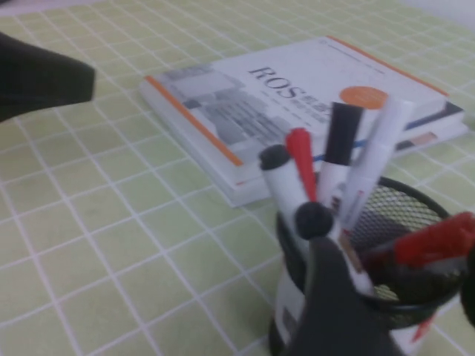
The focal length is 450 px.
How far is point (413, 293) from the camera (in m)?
0.200
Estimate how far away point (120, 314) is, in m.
0.292
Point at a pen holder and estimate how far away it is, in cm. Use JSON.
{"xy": [398, 314], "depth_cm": 18.5}
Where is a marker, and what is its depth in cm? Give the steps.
Position in the image: (346, 115)
Edges: (325, 155), (349, 160)
Size in pixels = sqrt((349 - 325)^2 + (160 - 155)^2) = 25 px
Actual size ≈ 1.3 cm
Depth = focal length * actual size / size in pixels = 450 * 1.3 / 25 = 23.4 cm
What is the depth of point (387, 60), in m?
0.633
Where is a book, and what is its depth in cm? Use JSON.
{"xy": [228, 107], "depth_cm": 44.0}
